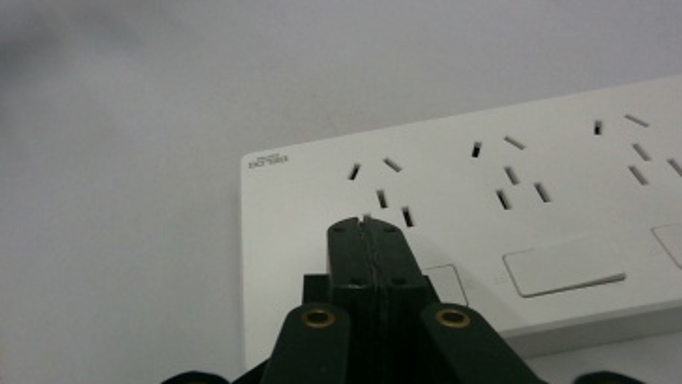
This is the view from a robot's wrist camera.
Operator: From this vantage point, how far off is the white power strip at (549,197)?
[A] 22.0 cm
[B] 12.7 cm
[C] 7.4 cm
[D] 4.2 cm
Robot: [B] 12.7 cm
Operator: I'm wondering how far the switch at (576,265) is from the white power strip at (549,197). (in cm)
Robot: 2.4 cm
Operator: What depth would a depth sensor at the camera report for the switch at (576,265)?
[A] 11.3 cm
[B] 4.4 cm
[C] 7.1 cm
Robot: [A] 11.3 cm
